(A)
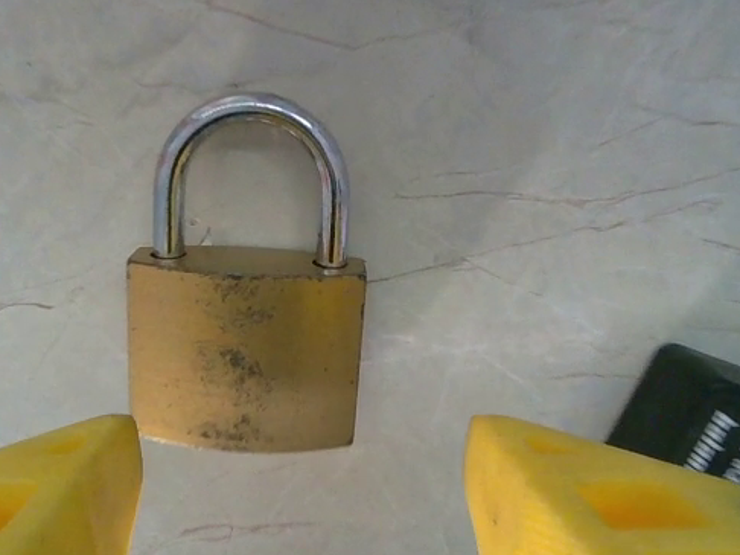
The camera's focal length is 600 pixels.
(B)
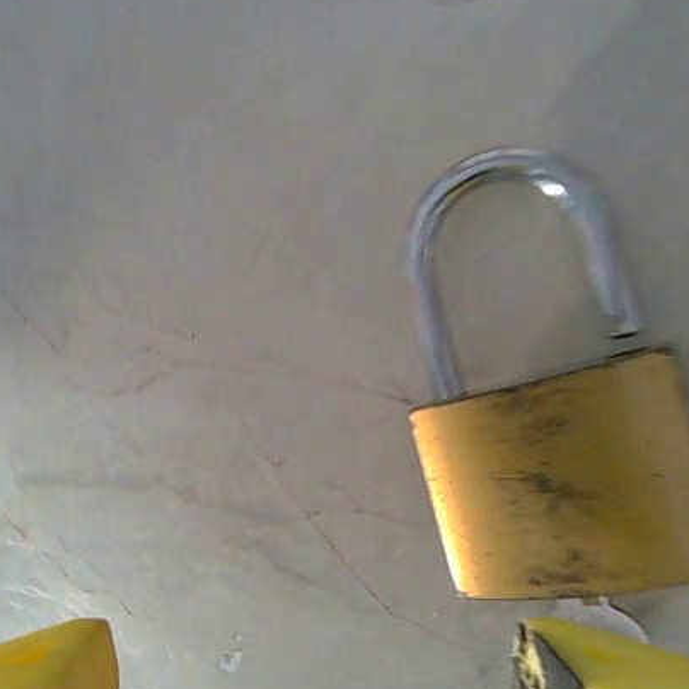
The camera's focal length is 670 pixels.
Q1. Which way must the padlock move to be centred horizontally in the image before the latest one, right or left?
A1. right

